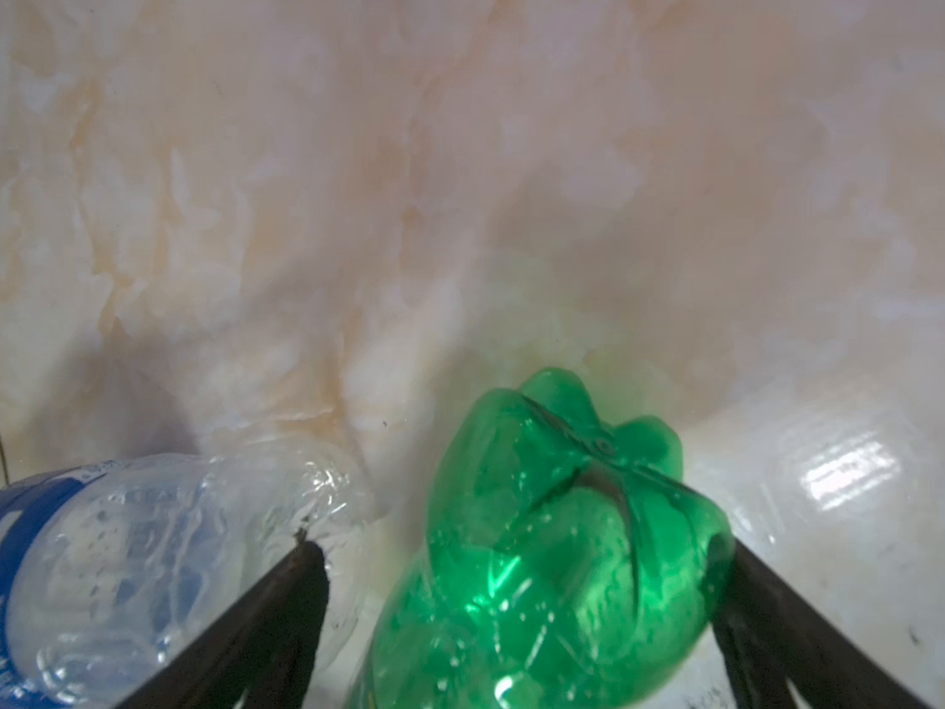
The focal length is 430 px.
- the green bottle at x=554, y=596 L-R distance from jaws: 0.8 cm to the right
